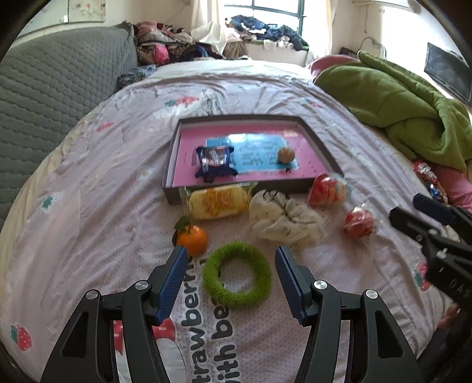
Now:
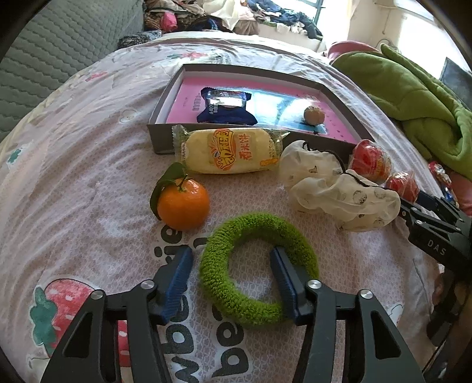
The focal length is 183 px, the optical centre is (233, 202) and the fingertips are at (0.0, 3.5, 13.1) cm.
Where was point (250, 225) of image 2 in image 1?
[229, 250]
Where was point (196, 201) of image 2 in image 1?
[198, 238]
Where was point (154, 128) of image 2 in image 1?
[166, 189]
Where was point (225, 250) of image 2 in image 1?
[215, 265]
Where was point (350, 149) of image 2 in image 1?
[311, 182]
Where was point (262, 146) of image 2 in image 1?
[237, 198]
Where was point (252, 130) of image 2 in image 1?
[230, 188]
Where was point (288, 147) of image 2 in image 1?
[253, 197]
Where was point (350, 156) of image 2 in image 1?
[310, 188]
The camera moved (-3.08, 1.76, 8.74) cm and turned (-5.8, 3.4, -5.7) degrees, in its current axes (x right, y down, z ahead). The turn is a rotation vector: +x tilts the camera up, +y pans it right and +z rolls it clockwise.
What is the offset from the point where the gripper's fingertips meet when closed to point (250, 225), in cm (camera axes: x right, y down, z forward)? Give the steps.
Same point in image 1: (229, 250)
Lens distortion: small
Without the rotation = (229, 250) rotated by (5.8, -3.4, 5.7) degrees = (215, 230)
Shift in x = 215 - 250 = -35 px
Pixels from centre = 215 - 233 = -18 px
Depth = (focal length * move right - pixels from centre * move ahead) / shift = (183 * (-3.08) - (-18) * 8.74) / (-35) = (-563.64 - (-157.32)) / (-35) = -406.32 / (-35) = 11.6 cm
Right of the camera = (x - centre x) * depth / focal length = (250 - 233) * 11.6 / 183 = 1.1 cm
Down from the camera = (y - centre y) * depth / focal length = (225 - 202) * 11.6 / 183 = 1.5 cm
Offset = (right, down, depth) - fingertips = (1.1, 1.5, 11.6) - (0.0, 3.5, 13.1) = (1.1, -2.0, -1.5) cm
Would the fingertips close on that exact spot? no
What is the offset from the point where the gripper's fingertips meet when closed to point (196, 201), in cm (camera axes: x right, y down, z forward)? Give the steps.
Same point in image 1: (198, 238)
Lens distortion: too large to triangulate
Estimated depth: about 12.0 cm
Right of the camera = (x - centre x) * depth / focal length = (196 - 233) * 12.0 / 183 = -2.4 cm
Down from the camera = (y - centre y) * depth / focal length = (201 - 202) * 12.0 / 183 = -0.1 cm
Offset = (right, down, depth) - fingertips = (-2.4, -0.1, 12.0) - (0.0, 3.5, 13.1) = (-2.4, -3.6, -1.1) cm
Would the fingertips close on that exact spot? no
